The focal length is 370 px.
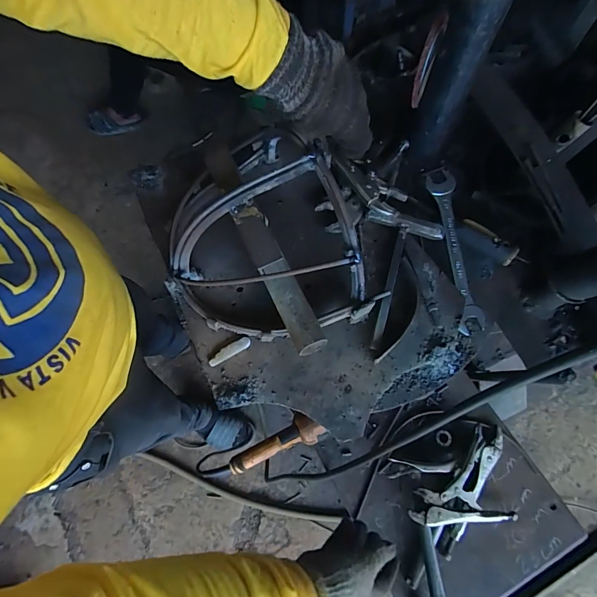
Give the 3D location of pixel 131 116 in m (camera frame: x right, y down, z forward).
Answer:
(-0.679, -0.739, 1.504)

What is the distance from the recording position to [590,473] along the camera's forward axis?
1108 millimetres

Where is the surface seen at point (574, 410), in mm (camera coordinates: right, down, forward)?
(894, 363, 1181)

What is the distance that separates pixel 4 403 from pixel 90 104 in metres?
1.736

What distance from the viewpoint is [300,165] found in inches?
13.81

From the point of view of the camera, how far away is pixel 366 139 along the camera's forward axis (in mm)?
441

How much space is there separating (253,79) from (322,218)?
0.177 metres

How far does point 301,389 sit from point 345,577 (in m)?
0.220

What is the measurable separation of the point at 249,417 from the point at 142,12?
1.060 m

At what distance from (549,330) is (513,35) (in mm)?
1678

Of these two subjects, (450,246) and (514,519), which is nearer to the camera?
(450,246)

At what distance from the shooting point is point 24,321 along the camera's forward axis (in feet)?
0.830

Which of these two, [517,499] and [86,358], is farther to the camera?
[517,499]

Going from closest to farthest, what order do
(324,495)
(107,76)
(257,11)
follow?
1. (257,11)
2. (324,495)
3. (107,76)

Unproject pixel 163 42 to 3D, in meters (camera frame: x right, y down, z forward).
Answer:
(-0.105, -0.199, 0.288)

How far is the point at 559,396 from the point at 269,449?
42.67 inches

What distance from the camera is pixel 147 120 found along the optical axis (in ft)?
5.566

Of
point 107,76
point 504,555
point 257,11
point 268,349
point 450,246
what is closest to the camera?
point 257,11

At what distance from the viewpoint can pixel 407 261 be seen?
1.425 feet

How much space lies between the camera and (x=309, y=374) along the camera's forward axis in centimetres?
38.9

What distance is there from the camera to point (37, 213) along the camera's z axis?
293 millimetres

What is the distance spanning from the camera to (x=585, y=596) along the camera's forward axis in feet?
3.301

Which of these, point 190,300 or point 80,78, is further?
point 80,78
